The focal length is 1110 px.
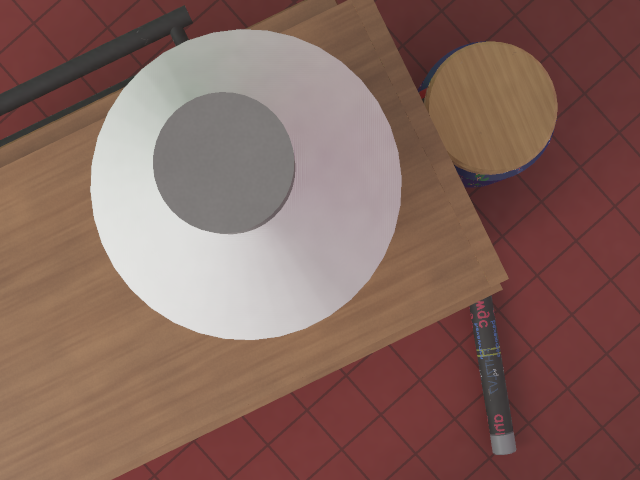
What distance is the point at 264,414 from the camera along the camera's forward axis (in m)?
0.768

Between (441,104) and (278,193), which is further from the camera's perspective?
(441,104)

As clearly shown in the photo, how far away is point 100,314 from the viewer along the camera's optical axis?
54.5 centimetres

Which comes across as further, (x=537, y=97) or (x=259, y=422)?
(x=259, y=422)

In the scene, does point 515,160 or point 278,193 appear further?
point 515,160

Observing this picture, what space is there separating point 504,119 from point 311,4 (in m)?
0.168

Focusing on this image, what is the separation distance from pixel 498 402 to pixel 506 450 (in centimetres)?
3.3

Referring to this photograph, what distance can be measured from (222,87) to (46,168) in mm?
296

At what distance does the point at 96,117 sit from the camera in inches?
21.95

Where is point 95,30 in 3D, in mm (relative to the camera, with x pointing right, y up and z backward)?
(-156, 146, -770)

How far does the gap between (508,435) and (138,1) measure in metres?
0.393

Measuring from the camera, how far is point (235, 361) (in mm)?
545

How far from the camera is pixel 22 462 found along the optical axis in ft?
1.785

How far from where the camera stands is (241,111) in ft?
0.770

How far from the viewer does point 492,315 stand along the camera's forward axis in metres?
0.755

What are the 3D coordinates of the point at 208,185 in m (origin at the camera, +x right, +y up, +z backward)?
(-0.024, 0.012, -0.235)

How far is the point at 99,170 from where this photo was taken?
0.306 metres

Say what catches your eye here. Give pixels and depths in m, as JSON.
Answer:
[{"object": "jar", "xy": [490, 110], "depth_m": 0.671}, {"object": "marker", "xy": [492, 377], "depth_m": 0.753}]
